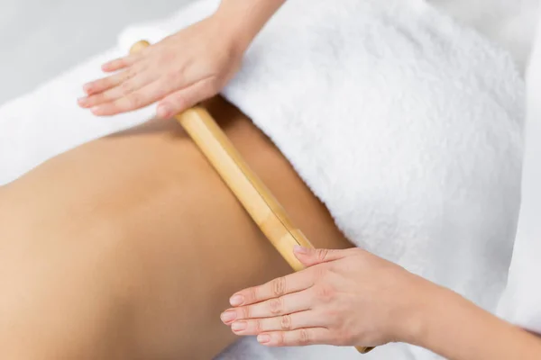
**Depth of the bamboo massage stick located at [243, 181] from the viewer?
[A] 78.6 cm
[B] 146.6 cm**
[A] 78.6 cm

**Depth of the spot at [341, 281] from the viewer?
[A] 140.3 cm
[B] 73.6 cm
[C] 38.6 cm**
[B] 73.6 cm

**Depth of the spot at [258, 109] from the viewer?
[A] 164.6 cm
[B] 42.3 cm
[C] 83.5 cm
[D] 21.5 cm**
[C] 83.5 cm

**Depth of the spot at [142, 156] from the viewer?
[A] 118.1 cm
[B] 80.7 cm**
[B] 80.7 cm

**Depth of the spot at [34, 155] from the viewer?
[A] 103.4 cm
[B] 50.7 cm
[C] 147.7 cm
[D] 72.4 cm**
[A] 103.4 cm

